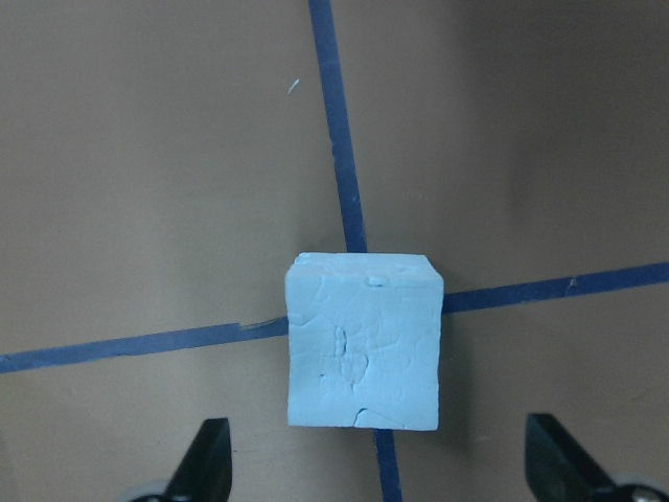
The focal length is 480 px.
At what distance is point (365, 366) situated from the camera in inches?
7.18

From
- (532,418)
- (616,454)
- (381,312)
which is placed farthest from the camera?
(616,454)

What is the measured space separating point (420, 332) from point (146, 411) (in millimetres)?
159

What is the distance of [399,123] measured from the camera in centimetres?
22.5

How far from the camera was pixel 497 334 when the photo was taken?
23.9cm

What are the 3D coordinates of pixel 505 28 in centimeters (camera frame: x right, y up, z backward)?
(7.5, 10.1, -21.7)

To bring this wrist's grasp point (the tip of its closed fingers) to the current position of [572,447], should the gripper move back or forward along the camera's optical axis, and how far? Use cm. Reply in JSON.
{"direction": "back", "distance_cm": 3.8}

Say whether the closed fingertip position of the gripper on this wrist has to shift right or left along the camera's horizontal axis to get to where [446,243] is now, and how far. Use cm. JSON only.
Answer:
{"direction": "right", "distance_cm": 4.0}

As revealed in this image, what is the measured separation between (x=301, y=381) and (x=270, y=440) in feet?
0.288

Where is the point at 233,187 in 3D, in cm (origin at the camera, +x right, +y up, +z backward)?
(-5.0, 3.1, -23.3)

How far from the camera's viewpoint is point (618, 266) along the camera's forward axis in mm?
232

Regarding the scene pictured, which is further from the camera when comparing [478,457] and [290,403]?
[478,457]

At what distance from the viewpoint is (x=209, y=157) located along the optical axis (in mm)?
231

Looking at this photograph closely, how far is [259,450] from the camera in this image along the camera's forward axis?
0.833 feet

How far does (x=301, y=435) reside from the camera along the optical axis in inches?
9.91

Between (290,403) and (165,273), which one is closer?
(290,403)

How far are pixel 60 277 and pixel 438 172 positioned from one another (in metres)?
0.194

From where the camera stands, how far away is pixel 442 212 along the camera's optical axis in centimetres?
23.1

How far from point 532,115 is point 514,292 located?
3.28 inches

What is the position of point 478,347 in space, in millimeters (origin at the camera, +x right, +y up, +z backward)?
(70, -47, -241)

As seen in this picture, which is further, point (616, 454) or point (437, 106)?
point (616, 454)

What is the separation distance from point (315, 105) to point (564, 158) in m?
0.119

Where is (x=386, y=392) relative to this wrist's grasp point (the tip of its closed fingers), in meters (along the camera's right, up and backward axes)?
(0.006, 0.005, -0.023)

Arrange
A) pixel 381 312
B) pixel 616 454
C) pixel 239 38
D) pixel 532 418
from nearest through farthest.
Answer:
pixel 532 418 < pixel 381 312 < pixel 239 38 < pixel 616 454

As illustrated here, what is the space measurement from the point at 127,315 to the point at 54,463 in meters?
0.095

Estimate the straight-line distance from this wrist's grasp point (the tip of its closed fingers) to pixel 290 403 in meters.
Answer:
0.039

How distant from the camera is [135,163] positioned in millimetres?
233
